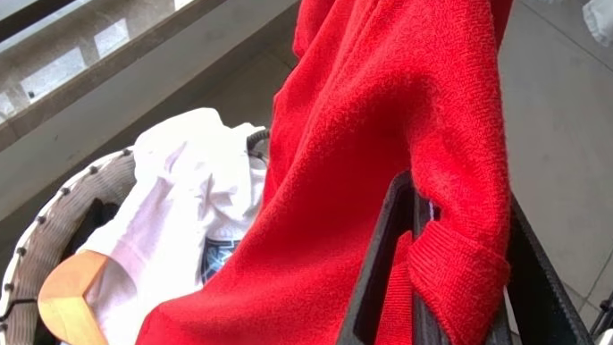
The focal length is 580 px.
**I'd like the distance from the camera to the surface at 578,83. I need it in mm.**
1346 millimeters

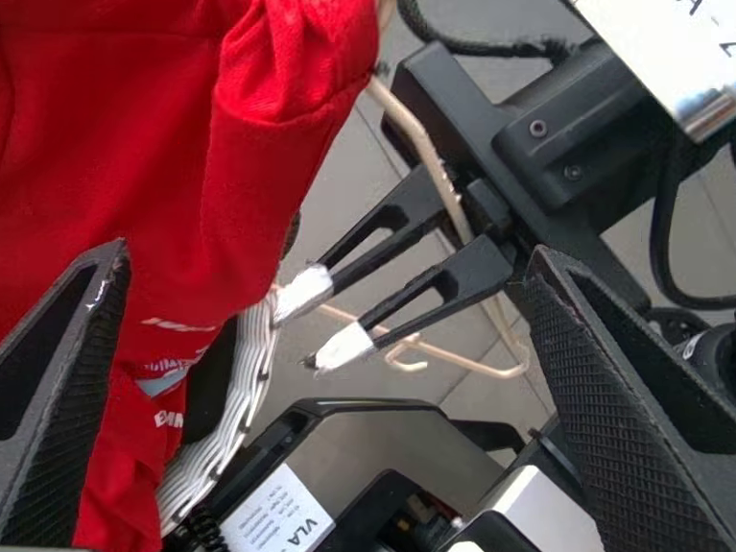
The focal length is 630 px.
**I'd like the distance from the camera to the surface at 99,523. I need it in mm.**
399 millimeters

